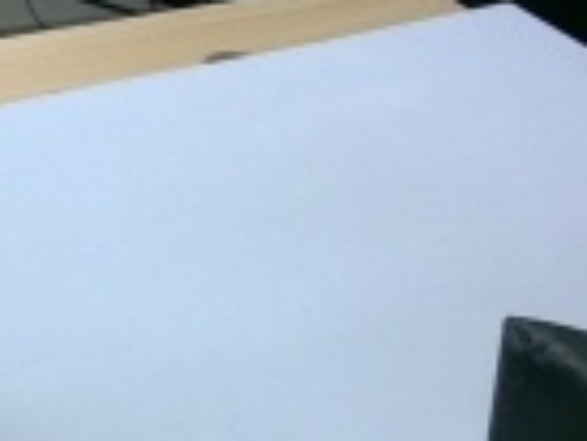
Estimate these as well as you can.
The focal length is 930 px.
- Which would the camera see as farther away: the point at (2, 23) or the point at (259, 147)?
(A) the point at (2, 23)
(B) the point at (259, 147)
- (A) the point at (2, 23)
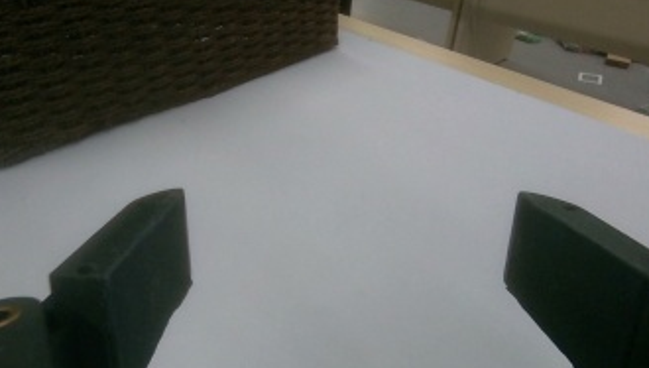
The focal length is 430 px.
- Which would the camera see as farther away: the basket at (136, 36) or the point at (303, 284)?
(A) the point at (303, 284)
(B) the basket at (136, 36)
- (B) the basket at (136, 36)
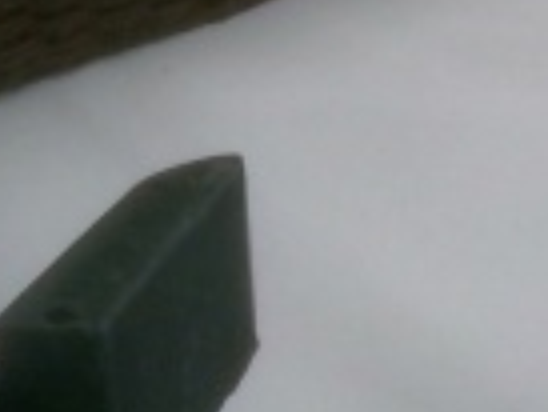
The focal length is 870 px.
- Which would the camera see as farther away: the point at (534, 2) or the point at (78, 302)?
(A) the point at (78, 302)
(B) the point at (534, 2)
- (B) the point at (534, 2)
